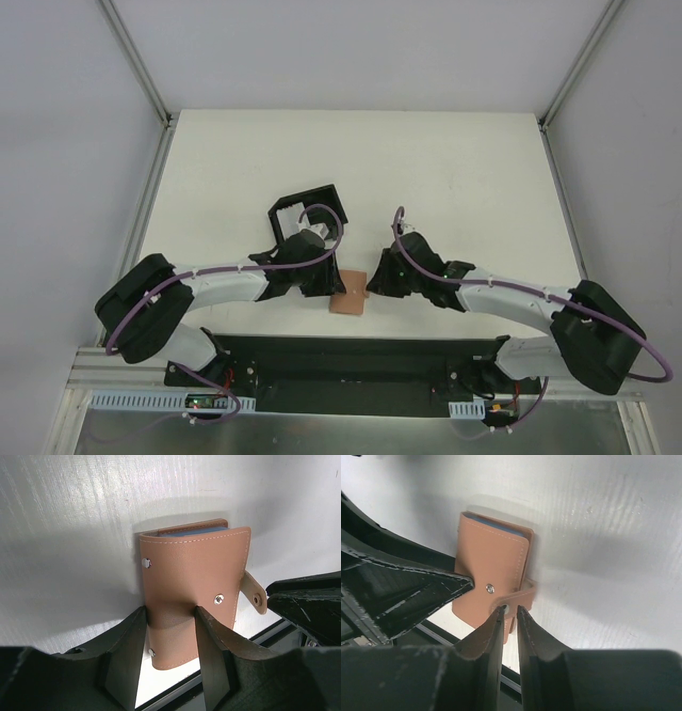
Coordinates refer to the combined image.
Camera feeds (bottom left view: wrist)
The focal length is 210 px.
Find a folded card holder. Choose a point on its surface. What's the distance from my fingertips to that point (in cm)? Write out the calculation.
Where the fingertips would meet: pixel (169, 610), depth ≈ 14.9 cm
Folded card holder: pixel (194, 573), depth ≈ 13.5 cm
Forward = object depth − fingertip depth = 13.5 − 14.9 = -1.4 cm
Right of the fingertips ≈ 1.6 cm
Down from the fingertips ≈ -2.6 cm
Total distance = √(forward² + right² + down²) = √((-1.4)² + 1.6² + (-2.6)²) = 3.4 cm
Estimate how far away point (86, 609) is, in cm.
13.0
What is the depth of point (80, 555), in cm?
11.6
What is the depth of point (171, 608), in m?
0.14
